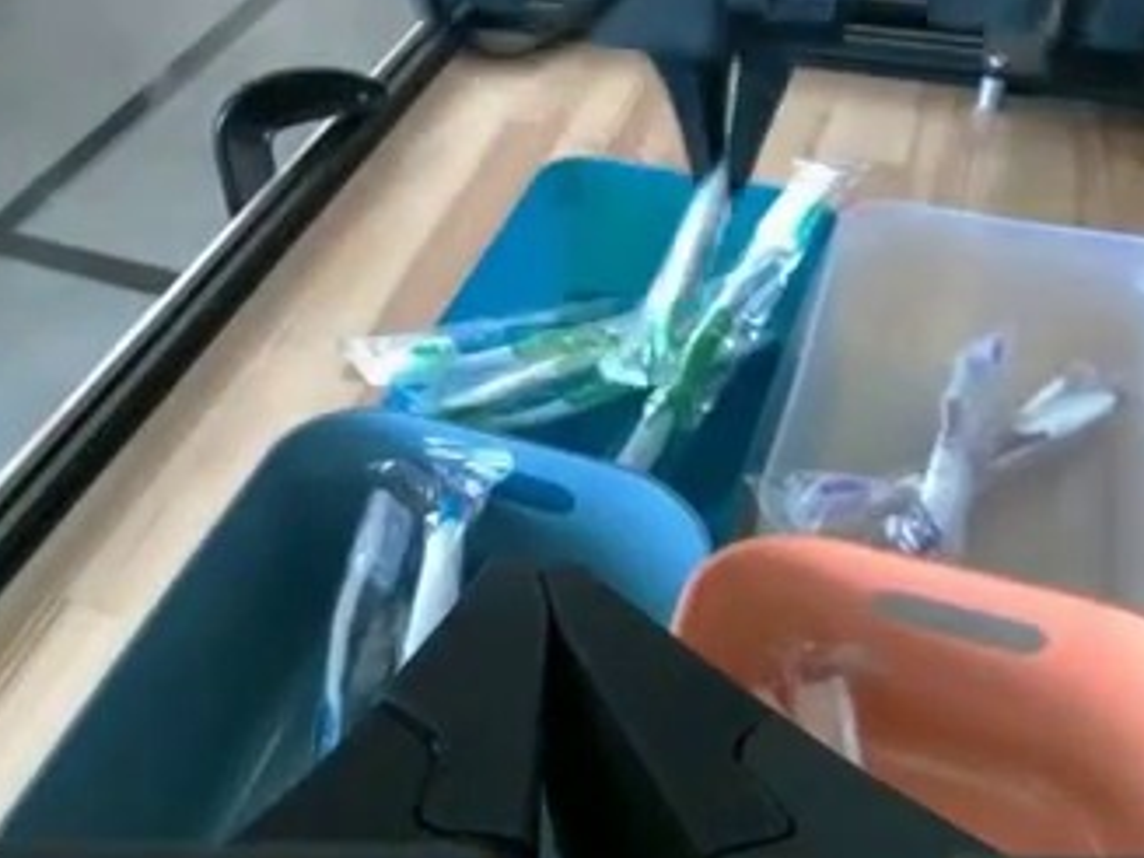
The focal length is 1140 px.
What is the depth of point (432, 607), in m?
0.351
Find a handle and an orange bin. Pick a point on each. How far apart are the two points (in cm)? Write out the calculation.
Handle: at (302, 96), depth ≈ 62.3 cm
Orange bin: at (1058, 723), depth ≈ 32.1 cm
Offset across the image ≈ 36.6 cm
Depth offset = 62.3 - 32.1 = 30.2 cm
Straight-line distance = √(offset across the image² + depth offset²) = √(36.6² + 30.2²) = 47.5 cm
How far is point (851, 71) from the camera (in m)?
0.651
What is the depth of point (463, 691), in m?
0.077
